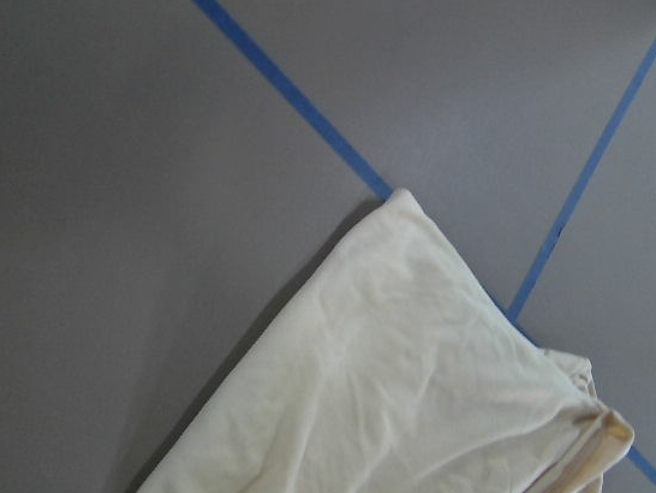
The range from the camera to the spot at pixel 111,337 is 10.1 inches.
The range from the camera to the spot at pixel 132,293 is 10.3 inches.
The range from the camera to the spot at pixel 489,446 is 13.1 inches.
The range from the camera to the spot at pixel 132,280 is 10.4 inches.
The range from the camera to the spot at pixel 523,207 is 15.0 inches.
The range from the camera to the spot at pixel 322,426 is 11.5 inches.
